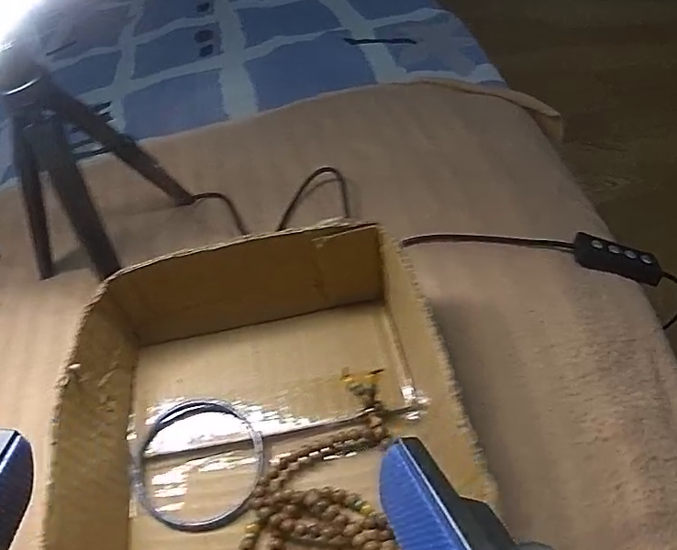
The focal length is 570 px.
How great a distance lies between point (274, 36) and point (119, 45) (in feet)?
0.810

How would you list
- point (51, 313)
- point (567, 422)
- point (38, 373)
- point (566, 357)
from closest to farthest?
1. point (567, 422)
2. point (566, 357)
3. point (38, 373)
4. point (51, 313)

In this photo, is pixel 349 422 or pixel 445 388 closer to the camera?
pixel 445 388

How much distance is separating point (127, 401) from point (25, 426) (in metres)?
0.080

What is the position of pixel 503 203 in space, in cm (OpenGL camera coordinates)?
(11.9, 5.0, -38.9)

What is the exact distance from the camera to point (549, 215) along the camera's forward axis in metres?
0.379

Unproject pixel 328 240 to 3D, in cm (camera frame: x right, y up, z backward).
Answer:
(-0.5, 1.8, -30.3)

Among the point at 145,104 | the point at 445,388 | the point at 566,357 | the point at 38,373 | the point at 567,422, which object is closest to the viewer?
the point at 445,388

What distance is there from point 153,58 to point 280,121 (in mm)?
288

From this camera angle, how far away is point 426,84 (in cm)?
50.3

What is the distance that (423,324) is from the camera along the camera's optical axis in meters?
0.259

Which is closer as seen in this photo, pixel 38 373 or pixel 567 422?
pixel 567 422

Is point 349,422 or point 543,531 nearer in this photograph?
point 543,531

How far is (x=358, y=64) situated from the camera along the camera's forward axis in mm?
557

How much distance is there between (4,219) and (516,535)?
0.482 meters

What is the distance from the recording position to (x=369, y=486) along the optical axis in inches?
10.39

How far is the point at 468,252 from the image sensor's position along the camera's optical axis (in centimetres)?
36.2

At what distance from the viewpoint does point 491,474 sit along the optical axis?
26.5cm

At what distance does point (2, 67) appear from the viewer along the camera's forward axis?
0.258 metres

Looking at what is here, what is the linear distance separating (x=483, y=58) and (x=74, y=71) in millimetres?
533

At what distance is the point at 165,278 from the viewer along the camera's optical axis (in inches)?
11.97

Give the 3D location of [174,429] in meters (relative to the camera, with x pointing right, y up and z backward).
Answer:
(-0.087, -0.085, -0.292)

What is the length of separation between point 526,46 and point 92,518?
4.183 ft
